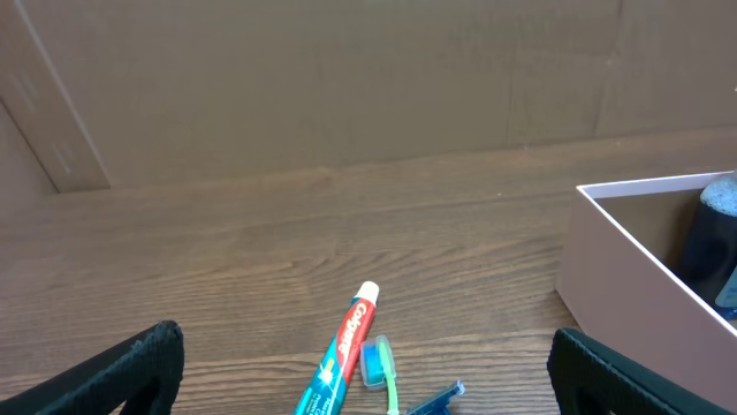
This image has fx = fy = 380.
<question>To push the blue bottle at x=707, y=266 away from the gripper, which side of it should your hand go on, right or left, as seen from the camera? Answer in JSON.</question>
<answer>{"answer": "left"}</answer>
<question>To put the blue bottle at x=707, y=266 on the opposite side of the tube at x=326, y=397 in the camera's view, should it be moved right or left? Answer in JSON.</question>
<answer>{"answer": "left"}</answer>
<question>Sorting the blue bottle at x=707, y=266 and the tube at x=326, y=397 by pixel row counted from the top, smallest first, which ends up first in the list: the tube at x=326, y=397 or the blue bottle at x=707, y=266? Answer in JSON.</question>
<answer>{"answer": "the blue bottle"}</answer>
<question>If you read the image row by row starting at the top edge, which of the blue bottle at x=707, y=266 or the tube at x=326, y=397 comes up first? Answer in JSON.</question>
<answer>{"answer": "the blue bottle"}</answer>
